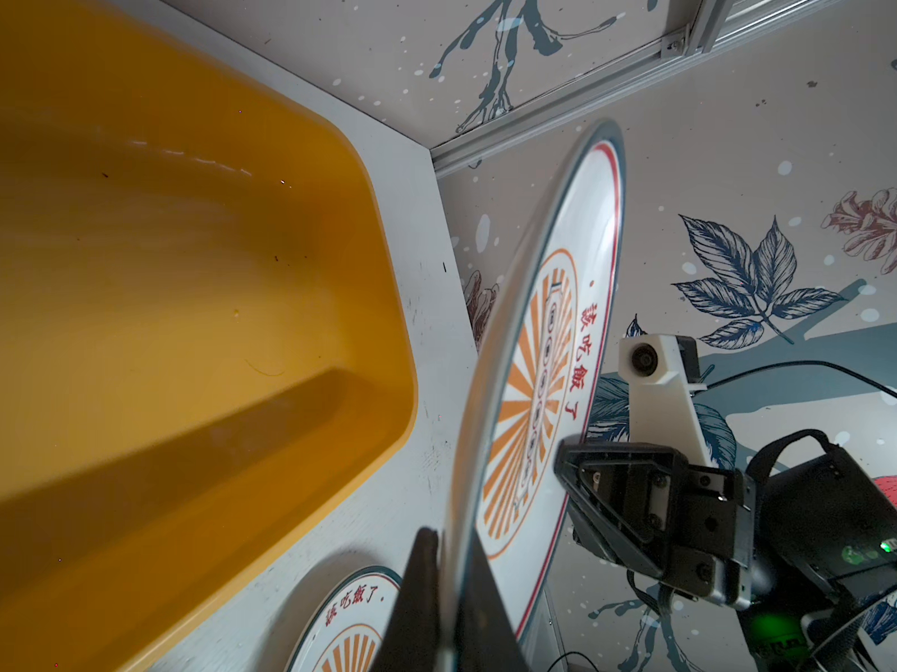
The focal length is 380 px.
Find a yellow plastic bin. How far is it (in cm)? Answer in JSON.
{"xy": [163, 378], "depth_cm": 21.8}
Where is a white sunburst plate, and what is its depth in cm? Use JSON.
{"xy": [339, 645], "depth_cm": 29.6}
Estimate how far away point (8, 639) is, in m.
0.143
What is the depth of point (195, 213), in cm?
25.3
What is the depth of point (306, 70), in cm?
40.8
